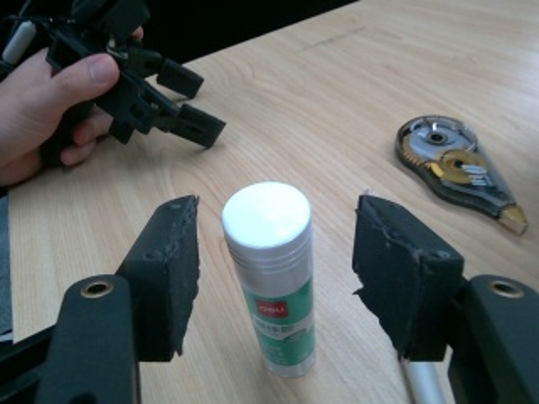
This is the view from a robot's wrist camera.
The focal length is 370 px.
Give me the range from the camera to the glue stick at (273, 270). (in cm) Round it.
9 cm

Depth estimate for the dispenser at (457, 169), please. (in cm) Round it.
22 cm

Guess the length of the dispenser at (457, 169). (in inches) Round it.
4 in

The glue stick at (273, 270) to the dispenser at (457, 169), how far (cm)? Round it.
18 cm

